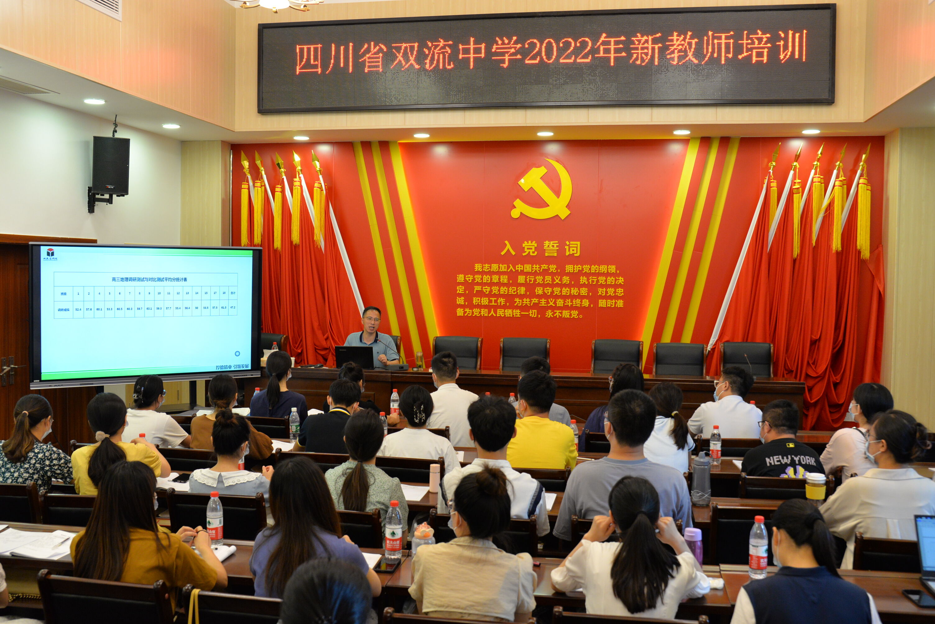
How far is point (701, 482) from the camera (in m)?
4.530
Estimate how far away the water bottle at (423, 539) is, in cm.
360.2
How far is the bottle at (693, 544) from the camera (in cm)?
347.1
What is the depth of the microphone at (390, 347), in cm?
865.7
